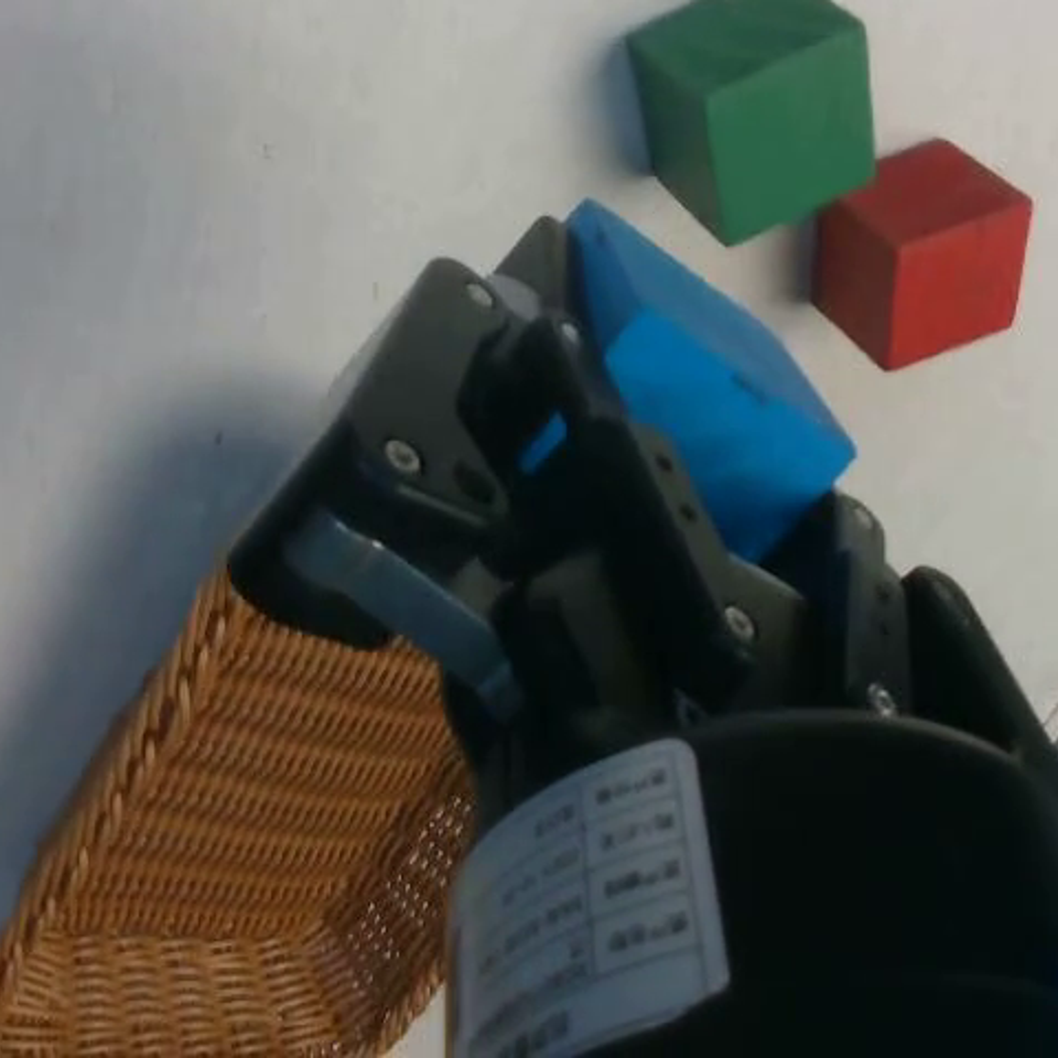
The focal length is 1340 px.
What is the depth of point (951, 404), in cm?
54.4
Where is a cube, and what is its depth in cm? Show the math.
Location: (922, 252)
Edge pixels: (813, 292), (1030, 211)
Span in pixels = √((1030 - 813)² + (292 - 211)²) = 232 px
Physical span ≈ 7.5 cm
Depth = focal length · physical span / span in pixels = 1340 · 7.5 / 232 = 43.3 cm
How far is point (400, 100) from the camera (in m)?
0.38
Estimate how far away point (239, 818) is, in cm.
52.8
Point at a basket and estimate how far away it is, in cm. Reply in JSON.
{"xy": [236, 891], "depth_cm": 55.8}
